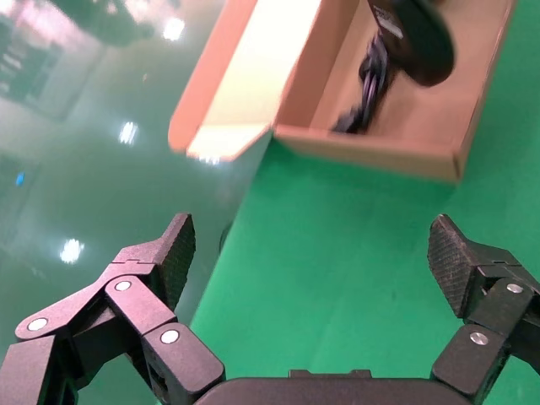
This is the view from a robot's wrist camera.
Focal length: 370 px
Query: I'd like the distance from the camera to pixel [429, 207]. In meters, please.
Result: 0.313 meters
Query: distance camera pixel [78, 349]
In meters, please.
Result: 0.100 meters
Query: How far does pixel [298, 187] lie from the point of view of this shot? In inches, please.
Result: 15.3 inches
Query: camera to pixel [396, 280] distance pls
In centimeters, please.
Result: 31.1 centimeters
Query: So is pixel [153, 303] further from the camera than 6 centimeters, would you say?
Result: yes
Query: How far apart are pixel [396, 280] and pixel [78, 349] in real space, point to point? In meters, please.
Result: 0.267 meters
